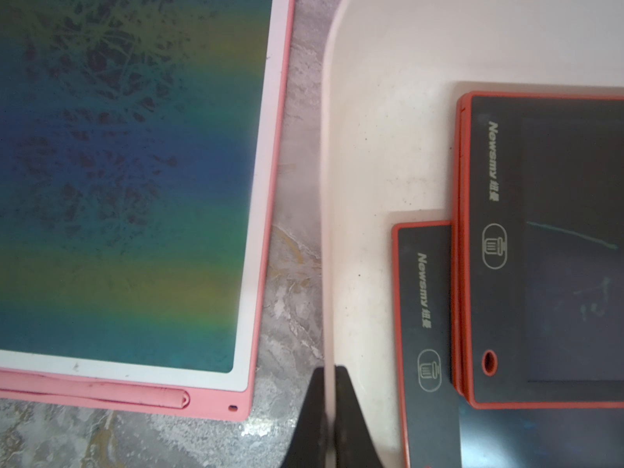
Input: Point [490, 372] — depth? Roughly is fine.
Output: 0.12 meters
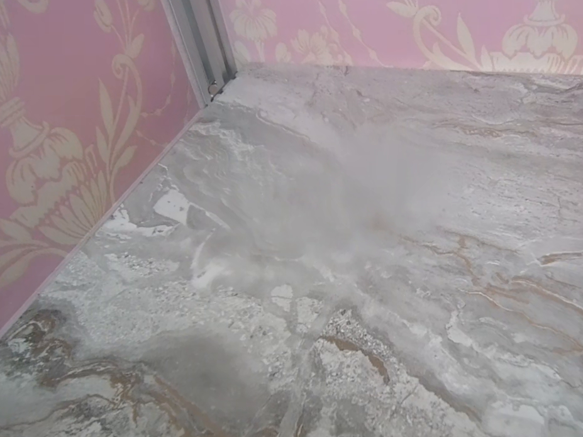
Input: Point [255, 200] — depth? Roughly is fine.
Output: 0.28 meters
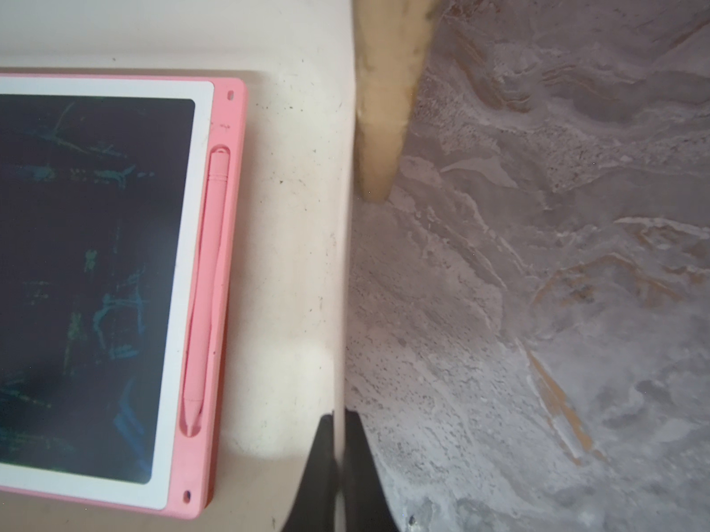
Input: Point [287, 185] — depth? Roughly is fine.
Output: 0.15 meters
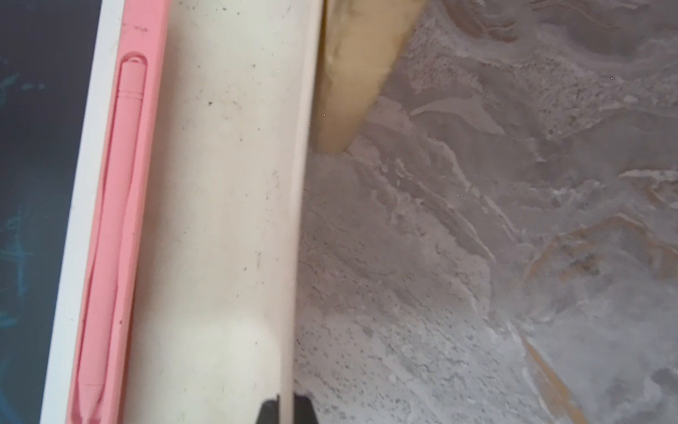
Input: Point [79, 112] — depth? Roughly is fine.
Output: 0.12 meters
